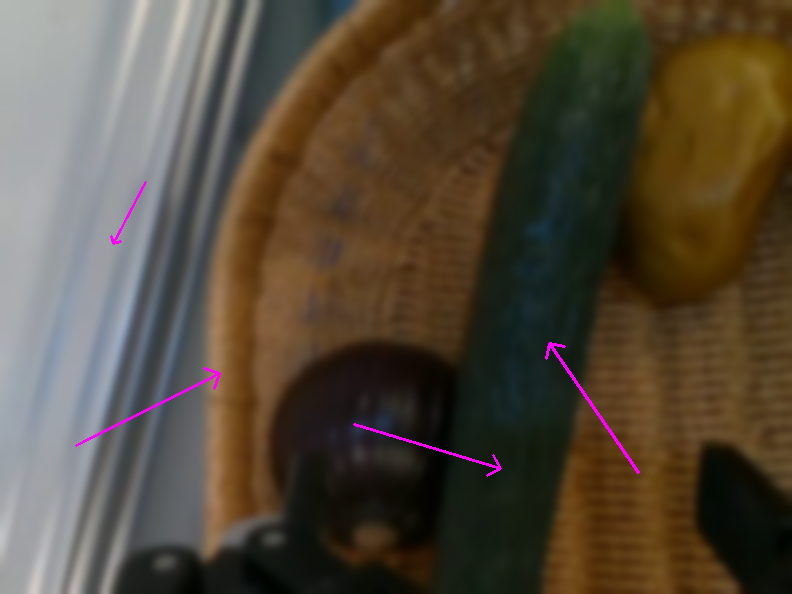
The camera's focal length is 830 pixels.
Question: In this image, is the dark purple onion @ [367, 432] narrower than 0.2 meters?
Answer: Yep.

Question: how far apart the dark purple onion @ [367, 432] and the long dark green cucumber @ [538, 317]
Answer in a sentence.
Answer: The distance from the dark purple onion @ [367, 432] to the long dark green cucumber @ [538, 317] is 0.069 meters.

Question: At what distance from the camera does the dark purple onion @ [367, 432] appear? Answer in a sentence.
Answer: The z-distance from the camera to the dark purple onion @ [367, 432] is 0.280 meters.

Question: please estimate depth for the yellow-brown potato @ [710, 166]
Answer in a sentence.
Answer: The yellow-brown potato @ [710, 166] appears at a camera distance of 0.274 meters.

